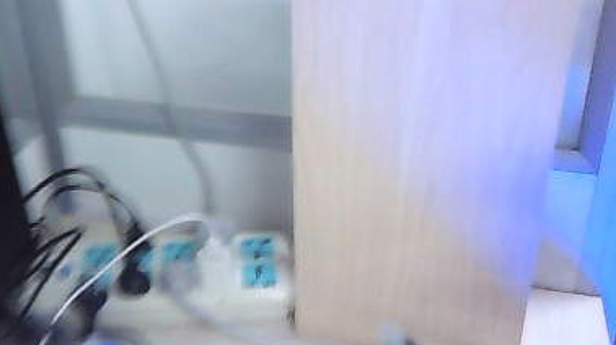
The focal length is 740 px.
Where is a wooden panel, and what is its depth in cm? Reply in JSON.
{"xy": [434, 48], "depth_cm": 55.1}
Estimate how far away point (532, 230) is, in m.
0.60
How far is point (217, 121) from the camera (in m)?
0.79
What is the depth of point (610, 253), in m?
0.72
